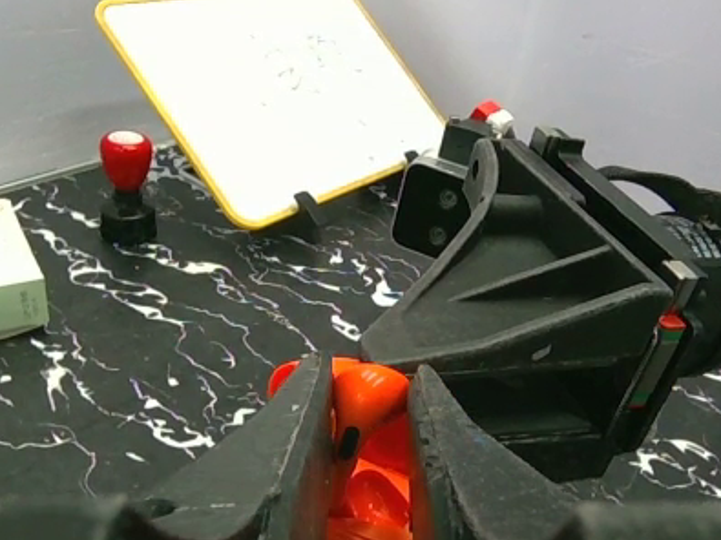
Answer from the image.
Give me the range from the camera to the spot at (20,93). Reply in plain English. By my estimate, the spot at (20,93) is 589 millimeters from the camera.
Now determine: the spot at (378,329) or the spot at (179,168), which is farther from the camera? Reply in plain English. Between the spot at (378,329) and the spot at (179,168), the object deeper in the scene is the spot at (179,168).
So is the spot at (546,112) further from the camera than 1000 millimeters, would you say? No.
